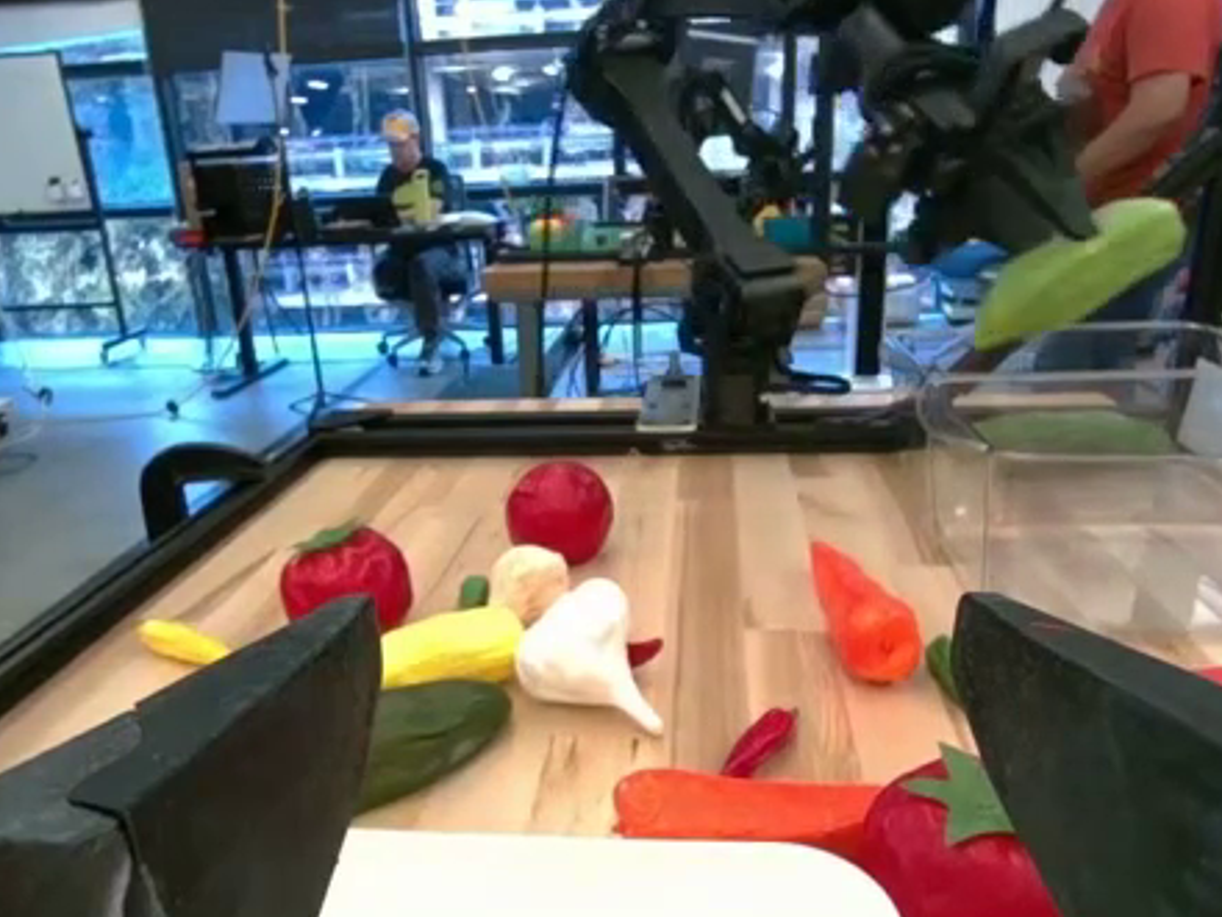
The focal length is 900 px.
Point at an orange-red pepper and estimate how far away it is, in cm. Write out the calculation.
Pixel: (873, 629)
Endpoints: (824, 620), (899, 599)
Apparent span = sqrt((899 - 824)^2 + (620 - 599)^2) = 78 px
Actual span: about 3.7 cm
Distance from the camera = focal length * actual span / apparent span = 900 * 3.7 / 78 = 42.7 cm
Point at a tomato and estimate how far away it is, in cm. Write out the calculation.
Pixel: (348, 559)
Endpoints: (285, 566), (409, 581)
Apparent span = sqrt((409 - 285)^2 + (581 - 566)^2) = 125 px
Actual span: about 6.3 cm
Distance from the camera = focal length * actual span / apparent span = 900 * 6.3 / 125 = 45.4 cm
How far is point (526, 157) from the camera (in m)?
3.989
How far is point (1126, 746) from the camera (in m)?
0.077
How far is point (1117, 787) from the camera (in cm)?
7.8
